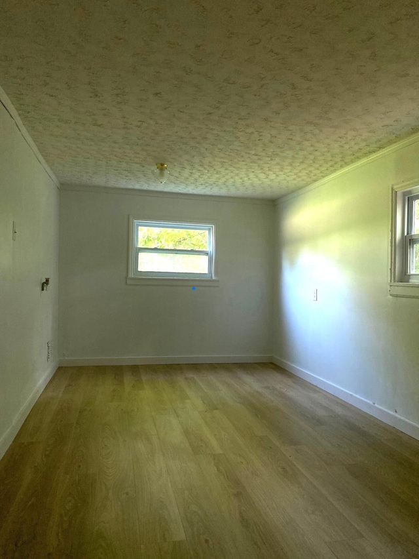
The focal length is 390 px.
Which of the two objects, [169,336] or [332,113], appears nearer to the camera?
[332,113]

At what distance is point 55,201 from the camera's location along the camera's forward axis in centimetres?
474

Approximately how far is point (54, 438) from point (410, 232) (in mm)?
3222

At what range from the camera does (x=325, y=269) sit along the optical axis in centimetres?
430

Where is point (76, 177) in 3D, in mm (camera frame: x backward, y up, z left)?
(-4633, 1213, 1584)

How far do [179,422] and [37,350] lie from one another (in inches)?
61.9

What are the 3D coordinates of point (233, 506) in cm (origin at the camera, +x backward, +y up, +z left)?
(-203, -119, -12)

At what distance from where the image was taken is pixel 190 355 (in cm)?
538

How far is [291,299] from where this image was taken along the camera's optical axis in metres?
5.13

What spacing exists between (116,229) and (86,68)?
3134mm

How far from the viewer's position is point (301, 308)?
4.84 metres

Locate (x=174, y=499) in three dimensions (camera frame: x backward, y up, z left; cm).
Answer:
(-208, -118, 19)

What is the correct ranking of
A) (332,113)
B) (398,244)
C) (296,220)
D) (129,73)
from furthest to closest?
(296,220) → (398,244) → (332,113) → (129,73)

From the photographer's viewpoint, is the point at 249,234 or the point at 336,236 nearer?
the point at 336,236

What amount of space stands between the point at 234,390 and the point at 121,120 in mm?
2846

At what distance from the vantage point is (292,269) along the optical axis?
5.09 meters

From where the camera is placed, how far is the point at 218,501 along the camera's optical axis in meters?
2.08

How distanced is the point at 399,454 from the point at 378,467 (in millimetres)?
293

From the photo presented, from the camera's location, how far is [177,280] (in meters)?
5.34

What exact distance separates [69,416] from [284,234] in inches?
139

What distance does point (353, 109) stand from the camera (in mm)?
2578

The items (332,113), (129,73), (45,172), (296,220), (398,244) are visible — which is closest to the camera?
(129,73)

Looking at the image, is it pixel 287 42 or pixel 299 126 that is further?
pixel 299 126
